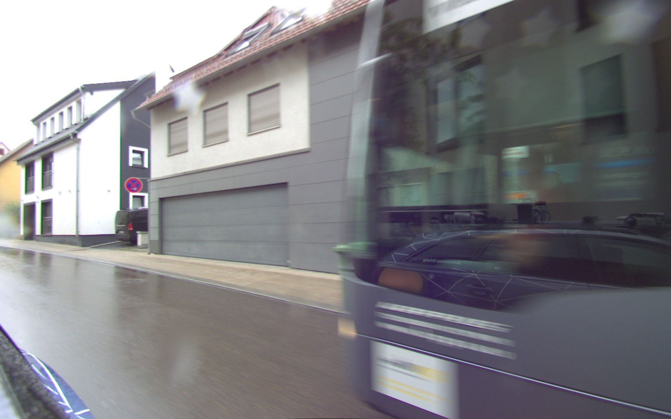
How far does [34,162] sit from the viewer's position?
78.2ft

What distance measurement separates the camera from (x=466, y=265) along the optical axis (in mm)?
6129

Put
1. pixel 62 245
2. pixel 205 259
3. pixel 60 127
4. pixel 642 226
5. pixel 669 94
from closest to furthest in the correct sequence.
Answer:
pixel 669 94 → pixel 642 226 → pixel 205 259 → pixel 62 245 → pixel 60 127

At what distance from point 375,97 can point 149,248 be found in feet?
58.4

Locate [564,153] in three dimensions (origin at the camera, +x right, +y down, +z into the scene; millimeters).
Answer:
(1196, -274, 1778)

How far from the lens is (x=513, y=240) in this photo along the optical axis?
2.02 meters

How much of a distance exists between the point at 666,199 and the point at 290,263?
8423mm

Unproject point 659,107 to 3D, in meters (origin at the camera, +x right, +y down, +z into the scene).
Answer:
(1.41, -0.42, 1.49)

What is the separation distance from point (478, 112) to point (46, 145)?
26.4m

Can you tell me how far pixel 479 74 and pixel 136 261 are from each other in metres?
13.8

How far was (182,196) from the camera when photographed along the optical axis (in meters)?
12.8

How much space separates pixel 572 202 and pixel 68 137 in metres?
23.4

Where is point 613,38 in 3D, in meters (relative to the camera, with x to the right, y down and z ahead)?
(1.18, -0.69, 1.45)

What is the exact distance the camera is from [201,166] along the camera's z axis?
12103 mm

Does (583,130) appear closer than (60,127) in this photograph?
Yes

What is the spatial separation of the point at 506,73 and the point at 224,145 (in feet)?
35.1

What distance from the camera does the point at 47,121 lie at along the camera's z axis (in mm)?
23990

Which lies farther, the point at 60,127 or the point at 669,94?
the point at 60,127

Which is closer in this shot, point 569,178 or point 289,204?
point 569,178

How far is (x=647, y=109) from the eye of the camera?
1.41m

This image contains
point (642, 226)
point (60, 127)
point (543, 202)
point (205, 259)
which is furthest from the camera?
point (60, 127)

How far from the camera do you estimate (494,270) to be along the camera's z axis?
629 cm

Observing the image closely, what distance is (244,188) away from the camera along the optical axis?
10811 mm
